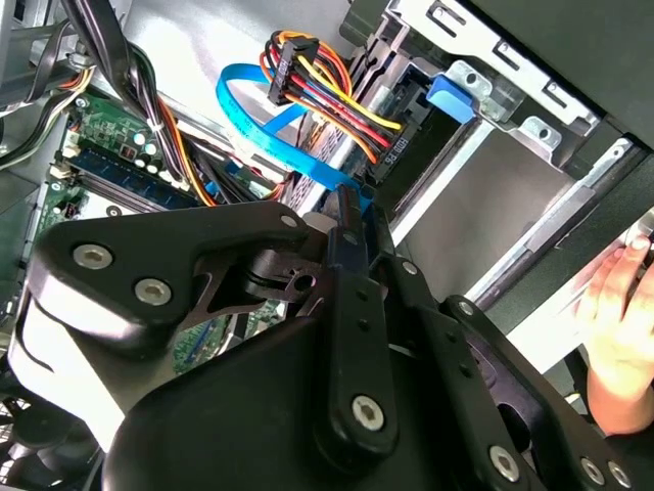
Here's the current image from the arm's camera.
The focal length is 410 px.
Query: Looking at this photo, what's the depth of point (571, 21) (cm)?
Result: 11.6 centimeters
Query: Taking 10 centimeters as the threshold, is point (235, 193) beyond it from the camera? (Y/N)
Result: Y
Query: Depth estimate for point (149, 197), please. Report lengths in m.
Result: 0.284 meters
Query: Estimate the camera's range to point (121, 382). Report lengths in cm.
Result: 6.8 centimeters
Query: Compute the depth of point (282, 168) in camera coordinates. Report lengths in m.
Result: 0.295 meters
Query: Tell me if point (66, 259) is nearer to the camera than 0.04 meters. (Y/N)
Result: N
